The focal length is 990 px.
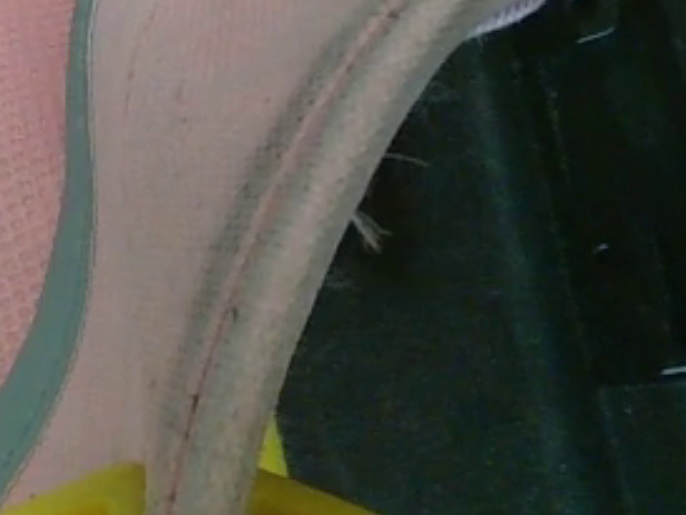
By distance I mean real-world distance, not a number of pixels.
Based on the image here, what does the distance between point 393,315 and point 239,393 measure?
3.9cm

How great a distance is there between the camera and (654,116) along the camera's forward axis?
101 mm

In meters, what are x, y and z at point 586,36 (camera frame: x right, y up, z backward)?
(0.024, 0.022, -0.102)

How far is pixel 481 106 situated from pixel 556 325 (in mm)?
23

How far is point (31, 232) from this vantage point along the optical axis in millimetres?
148

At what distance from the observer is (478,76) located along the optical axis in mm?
103

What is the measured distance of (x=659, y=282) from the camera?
10.2cm

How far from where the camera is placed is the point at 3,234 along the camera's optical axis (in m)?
0.15

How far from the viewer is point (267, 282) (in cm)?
7.4

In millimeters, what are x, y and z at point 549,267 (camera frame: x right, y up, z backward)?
(20, -1, -104)

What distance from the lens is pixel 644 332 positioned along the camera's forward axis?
0.10m

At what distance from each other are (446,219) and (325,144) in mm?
32

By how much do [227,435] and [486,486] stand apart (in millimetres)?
41

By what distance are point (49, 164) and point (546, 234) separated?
0.08 metres

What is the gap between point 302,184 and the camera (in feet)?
0.25

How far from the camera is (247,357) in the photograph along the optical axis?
0.07 meters

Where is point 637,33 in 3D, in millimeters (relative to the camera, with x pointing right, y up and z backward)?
(28, 22, -101)

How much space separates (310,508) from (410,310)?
3.1cm
